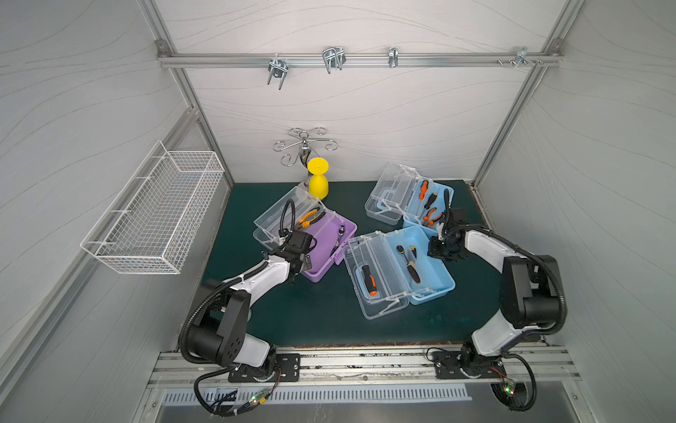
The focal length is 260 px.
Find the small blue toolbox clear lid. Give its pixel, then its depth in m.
(390, 200), 1.038 m
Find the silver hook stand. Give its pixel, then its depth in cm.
(301, 149), 96.5 cm
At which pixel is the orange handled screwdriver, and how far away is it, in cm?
(425, 185), 110.6 cm
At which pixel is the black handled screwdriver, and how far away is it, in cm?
(432, 198), 116.0 cm
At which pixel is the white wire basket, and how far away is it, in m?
(163, 206), 0.732 m
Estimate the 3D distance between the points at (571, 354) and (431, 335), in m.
0.41
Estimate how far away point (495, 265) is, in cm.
57.4
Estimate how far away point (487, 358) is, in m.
0.64
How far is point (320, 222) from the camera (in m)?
0.99
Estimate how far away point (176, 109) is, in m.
0.86
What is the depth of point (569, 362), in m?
0.78
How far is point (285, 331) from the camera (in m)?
0.81
